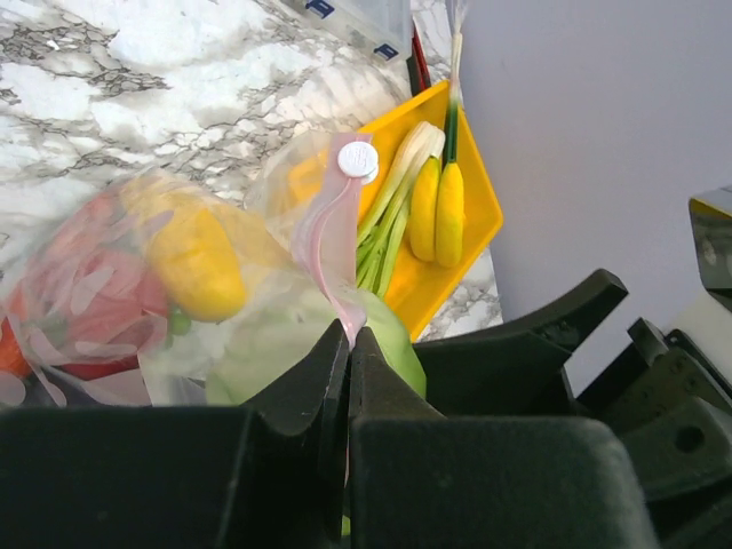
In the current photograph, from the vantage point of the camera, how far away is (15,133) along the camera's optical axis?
329 millimetres

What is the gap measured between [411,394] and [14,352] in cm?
31.7

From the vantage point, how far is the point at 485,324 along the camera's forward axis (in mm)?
795

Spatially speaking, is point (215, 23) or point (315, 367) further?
point (215, 23)

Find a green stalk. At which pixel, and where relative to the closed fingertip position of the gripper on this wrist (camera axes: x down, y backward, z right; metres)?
(398,196), offset (-0.131, -0.451, 0.046)

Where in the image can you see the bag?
[280,189]

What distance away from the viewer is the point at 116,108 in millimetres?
381

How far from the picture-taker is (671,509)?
11.6 centimetres

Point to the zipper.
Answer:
[326,246]

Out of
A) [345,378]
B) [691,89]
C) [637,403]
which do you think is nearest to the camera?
[345,378]

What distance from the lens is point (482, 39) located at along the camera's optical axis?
0.803 meters

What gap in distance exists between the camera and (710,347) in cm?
16.3

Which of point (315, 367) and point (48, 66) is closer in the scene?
point (315, 367)

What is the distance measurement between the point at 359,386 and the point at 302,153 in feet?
1.398

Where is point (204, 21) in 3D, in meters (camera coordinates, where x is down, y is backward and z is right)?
(-0.263, -0.450, -0.167)

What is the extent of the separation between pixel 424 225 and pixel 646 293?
1.291ft

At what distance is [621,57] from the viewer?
668 millimetres

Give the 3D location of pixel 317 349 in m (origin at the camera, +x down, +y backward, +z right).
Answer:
(0.018, -0.115, -0.013)

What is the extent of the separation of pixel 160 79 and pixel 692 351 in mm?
452

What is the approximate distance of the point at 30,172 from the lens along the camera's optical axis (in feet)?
1.093
